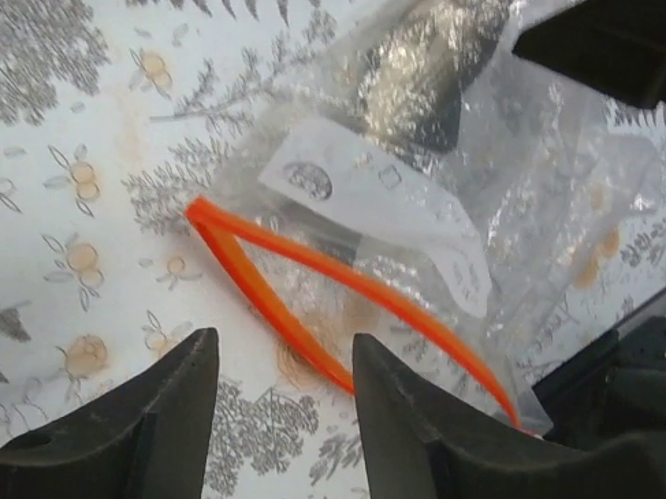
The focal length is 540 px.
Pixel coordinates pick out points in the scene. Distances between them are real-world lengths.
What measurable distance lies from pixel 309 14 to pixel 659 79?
0.553 ft

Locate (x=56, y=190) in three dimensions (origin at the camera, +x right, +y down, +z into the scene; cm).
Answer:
(-11.8, -2.5, 22.1)

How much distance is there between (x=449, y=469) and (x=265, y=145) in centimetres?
23.3

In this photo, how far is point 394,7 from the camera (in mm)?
326

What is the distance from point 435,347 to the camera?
1.141 ft

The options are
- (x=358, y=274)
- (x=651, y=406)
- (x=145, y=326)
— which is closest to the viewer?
(x=145, y=326)

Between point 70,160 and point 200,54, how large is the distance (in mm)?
82

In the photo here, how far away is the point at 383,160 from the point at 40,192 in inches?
7.13

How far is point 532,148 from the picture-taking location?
40.1 centimetres

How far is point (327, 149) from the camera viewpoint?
29.7 cm

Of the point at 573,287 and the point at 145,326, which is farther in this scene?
the point at 573,287

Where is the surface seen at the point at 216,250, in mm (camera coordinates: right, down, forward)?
(-56, 1, 254)

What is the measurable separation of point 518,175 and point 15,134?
1.040ft

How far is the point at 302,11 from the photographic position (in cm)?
29.1

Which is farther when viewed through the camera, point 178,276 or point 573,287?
point 573,287

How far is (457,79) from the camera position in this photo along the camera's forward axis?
35.3cm

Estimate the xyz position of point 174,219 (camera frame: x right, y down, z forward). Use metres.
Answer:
(-0.075, -0.014, 0.250)

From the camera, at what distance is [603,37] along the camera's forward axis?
0.26 metres

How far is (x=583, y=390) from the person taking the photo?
0.43 metres

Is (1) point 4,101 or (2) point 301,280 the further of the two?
(2) point 301,280

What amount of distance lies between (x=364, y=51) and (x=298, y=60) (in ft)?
0.15

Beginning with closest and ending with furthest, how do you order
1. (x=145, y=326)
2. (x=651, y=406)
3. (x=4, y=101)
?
(x=4, y=101)
(x=145, y=326)
(x=651, y=406)

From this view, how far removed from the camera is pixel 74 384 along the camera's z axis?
0.735 ft
